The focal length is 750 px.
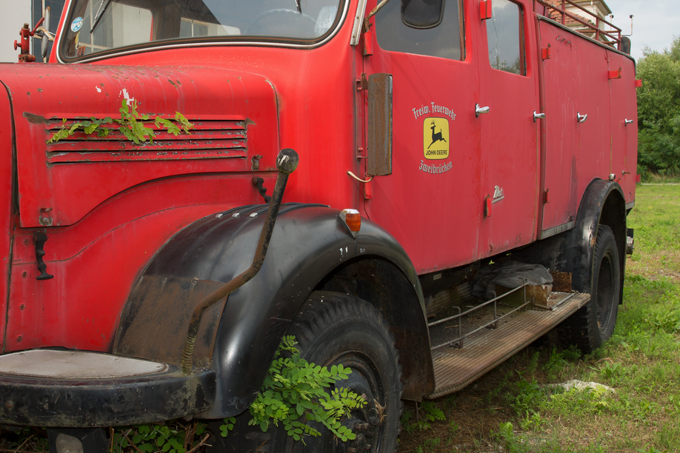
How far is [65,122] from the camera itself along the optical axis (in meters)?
2.18

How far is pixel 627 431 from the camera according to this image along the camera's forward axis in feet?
13.1

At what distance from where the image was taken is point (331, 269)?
2.51 meters

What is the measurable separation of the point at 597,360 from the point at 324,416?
356cm

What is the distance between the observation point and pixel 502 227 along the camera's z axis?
4.23m

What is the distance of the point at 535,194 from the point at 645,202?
53.0 ft

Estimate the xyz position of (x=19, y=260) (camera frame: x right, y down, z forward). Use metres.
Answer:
(-0.94, 0.10, 2.12)

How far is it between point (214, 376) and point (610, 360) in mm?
3935

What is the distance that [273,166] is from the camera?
115 inches

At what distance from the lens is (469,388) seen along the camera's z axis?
15.3 feet

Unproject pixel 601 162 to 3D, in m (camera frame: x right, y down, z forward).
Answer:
(1.98, -0.50, 6.06)

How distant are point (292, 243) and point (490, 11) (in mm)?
2137

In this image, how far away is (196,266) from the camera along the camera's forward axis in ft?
7.55

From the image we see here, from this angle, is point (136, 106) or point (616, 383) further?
point (616, 383)

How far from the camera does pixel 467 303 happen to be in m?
4.72

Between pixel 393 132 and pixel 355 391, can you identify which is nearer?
pixel 355 391

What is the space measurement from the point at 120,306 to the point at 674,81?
41426 mm

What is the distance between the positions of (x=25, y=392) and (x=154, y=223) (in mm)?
751

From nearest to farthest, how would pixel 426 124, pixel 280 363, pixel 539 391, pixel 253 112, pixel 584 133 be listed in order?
1. pixel 280 363
2. pixel 253 112
3. pixel 426 124
4. pixel 539 391
5. pixel 584 133

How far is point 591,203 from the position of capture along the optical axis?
5.52 meters

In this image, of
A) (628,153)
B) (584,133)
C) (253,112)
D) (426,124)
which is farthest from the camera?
(628,153)

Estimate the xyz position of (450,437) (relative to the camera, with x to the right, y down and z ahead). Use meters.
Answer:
(0.53, 1.03, 3.86)
